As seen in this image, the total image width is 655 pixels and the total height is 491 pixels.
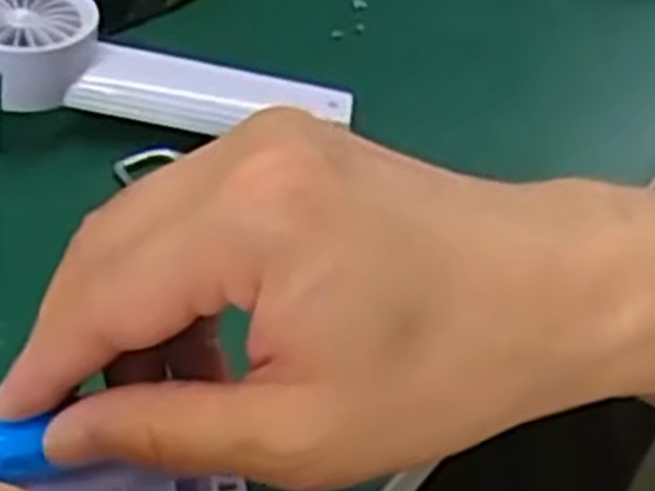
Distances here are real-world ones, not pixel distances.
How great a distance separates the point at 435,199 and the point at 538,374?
4.5cm

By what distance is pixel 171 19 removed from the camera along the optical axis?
21.14 inches

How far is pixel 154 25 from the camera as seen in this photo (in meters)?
0.529

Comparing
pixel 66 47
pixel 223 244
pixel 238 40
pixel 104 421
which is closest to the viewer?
pixel 223 244

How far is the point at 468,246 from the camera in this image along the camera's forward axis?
0.801 feet

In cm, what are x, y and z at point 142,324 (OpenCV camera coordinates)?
(-4.2, 1.8, 24.7)

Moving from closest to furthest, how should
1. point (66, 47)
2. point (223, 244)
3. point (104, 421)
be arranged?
point (223, 244)
point (104, 421)
point (66, 47)

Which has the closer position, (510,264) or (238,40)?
(510,264)

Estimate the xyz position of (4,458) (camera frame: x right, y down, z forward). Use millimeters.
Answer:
(-84, 56, 281)

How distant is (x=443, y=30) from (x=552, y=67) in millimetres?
62

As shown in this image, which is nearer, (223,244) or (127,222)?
(223,244)

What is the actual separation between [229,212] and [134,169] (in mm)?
215

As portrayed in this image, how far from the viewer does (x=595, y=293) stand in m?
0.256

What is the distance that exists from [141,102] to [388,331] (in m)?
0.243

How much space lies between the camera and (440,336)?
0.238 m

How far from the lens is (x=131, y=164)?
0.437 m

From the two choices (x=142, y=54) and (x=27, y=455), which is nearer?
(x=27, y=455)

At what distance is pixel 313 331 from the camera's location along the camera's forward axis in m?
0.230

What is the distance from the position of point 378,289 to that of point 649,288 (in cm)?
6.9

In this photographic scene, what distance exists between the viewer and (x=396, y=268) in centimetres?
22.9

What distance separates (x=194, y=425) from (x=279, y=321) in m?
0.038

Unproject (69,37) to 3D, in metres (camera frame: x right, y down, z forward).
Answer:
(-0.104, -0.084, 0.433)

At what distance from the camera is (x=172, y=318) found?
0.804 feet
